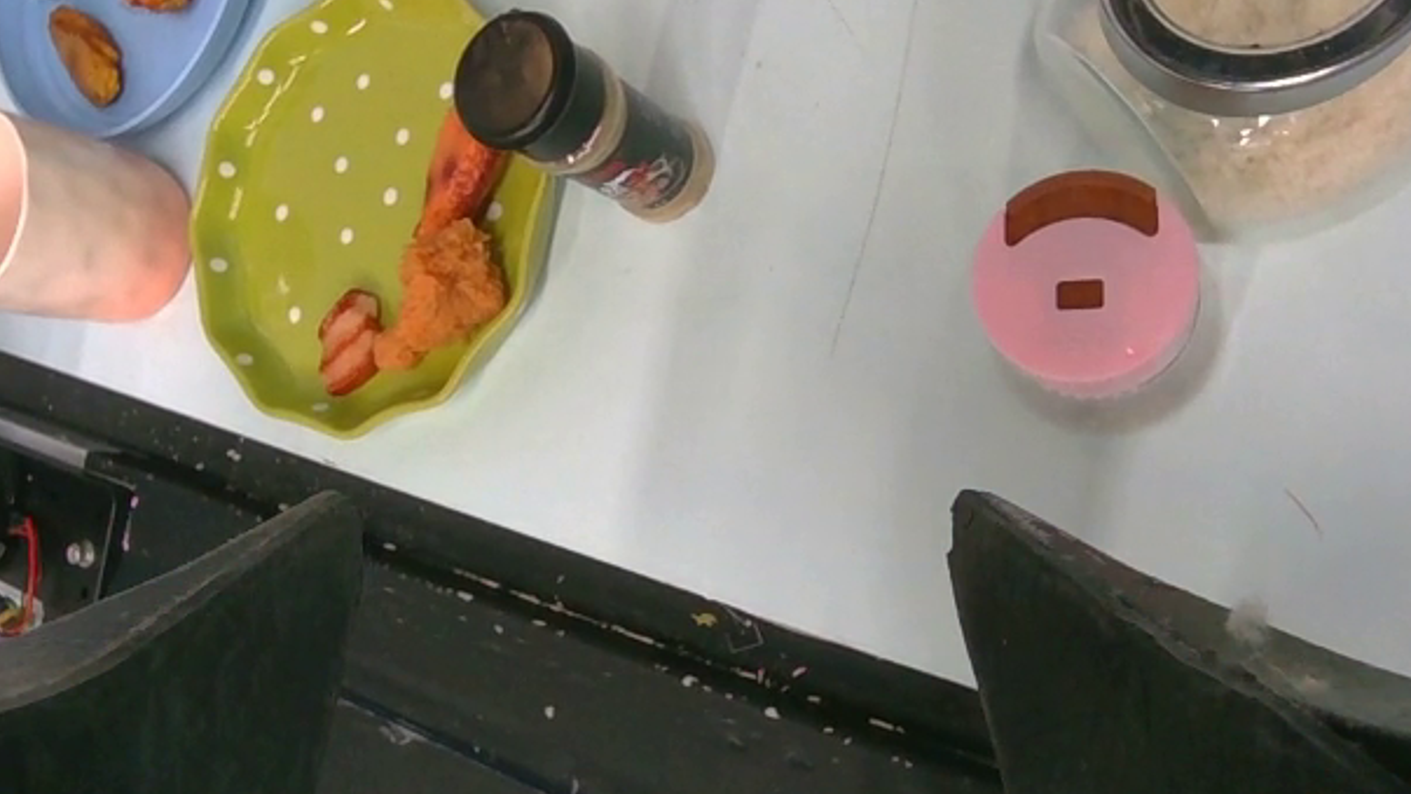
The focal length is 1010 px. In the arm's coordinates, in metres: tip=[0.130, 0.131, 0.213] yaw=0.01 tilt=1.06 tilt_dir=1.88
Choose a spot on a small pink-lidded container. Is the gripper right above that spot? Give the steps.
Small pink-lidded container: at (1086, 282)
Going straight down, the gripper lands at: (950, 506)
Gap right in the picture ≈ 0.053 m
Gap up in the picture ≈ 0.048 m
Picture right, in the arm's axes = (cos(yaw), sin(yaw)) = (cos(0.01), sin(0.01)) = (1.000, 0.010)
Picture up, in the arm's axes = (-sin(yaw), cos(yaw)) = (-0.010, 1.000)
Move = gap right · picture right + gap up · picture up = 0.053 · (1.000, 0.010) + 0.048 · (-0.010, 1.000) = (0.053, 0.049) m
Goal = tip + move = (0.130, 0.131) + (0.053, 0.049) = (0.183, 0.180) m
Distance to move = √(0.053² + 0.049²) = 0.072 m
Lined up (within 0.02 m)? 0.072 ≥ 0.02, so no
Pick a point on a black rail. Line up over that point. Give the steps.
Black rail: at (642, 603)
Going straight down, the gripper lands at: (950, 506)
Gap right in the picture ≈ -0.115 m
Gap up in the picture ≈ -0.037 m
Picture right, in the arm's axes = (cos(yaw), sin(yaw)) = (cos(0.01), sin(0.01)) = (1.000, 0.010)
Picture up, in the arm's axes = (-sin(yaw), cos(yaw)) = (-0.010, 1.000)
Move = gap right · picture right + gap up · picture up = -0.115 · (1.000, 0.010) + (-0.037) · (-0.010, 1.000) = (-0.115, -0.038) m
Goal = tip + move = (0.130, 0.131) + (-0.115, -0.038) = (0.015, 0.093) m
Distance to move = √((-0.115)² + (-0.038)²) = 0.121 m
Already lined up (within 0.02 m)? 0.121 ≥ 0.02, so no
